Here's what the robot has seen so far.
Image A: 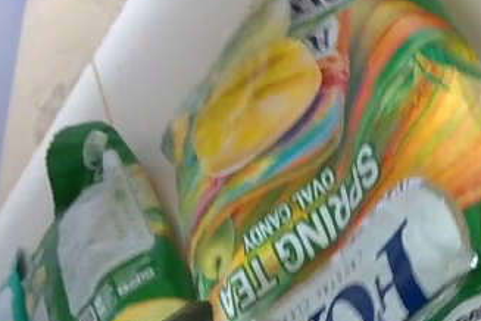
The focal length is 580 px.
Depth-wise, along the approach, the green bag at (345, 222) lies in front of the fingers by 1.0 cm.
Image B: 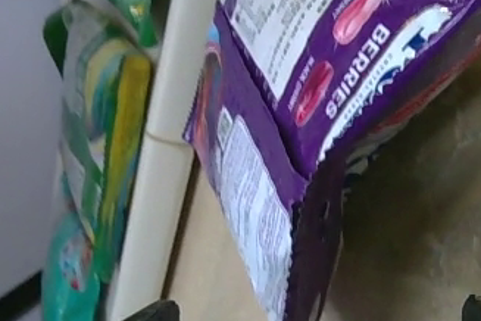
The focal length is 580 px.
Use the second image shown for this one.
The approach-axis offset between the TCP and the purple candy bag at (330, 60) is 3.8 cm.
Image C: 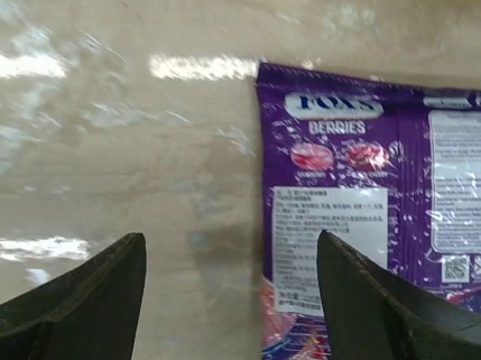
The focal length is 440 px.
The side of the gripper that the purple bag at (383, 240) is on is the right.
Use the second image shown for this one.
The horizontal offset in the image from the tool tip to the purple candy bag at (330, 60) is 0.2 cm right.
